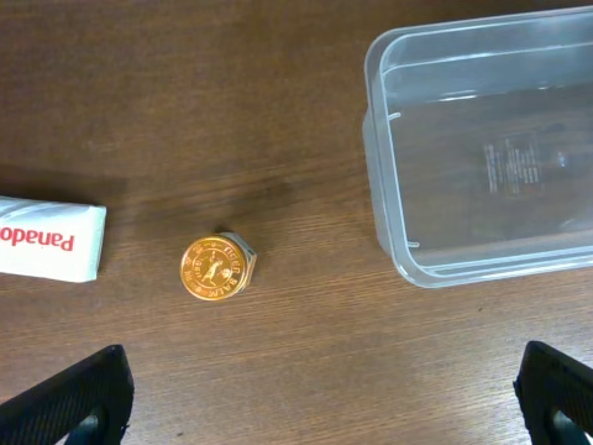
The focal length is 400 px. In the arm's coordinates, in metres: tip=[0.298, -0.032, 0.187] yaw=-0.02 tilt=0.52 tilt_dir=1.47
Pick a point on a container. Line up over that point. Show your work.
Container: pixel (540, 115)
Going straight down, the gripper lands at: (315, 287)
Gap right in the picture ~ 0.173 m
Gap up in the picture ~ 0.132 m
Picture right, in the arm's axes = (cos(yaw), sin(yaw)) = (cos(-0.02), sin(-0.02)) = (1.000, -0.020)
Picture up, in the arm's axes = (-sin(yaw), cos(yaw)) = (0.020, 1.000)
Move = gap right * picture right + gap up * picture up = 0.173 * (1.000, -0.020) + 0.132 * (0.020, 1.000) = (0.176, 0.129) m
New position = tip + move = (0.298, -0.032) + (0.176, 0.129) = (0.474, 0.097) m
Distance to move = sqrt(0.176**2 + 0.129**2) = 0.218 m
Lined up to begin with (within 0.02 m)? 0.218 >= 0.02, so no
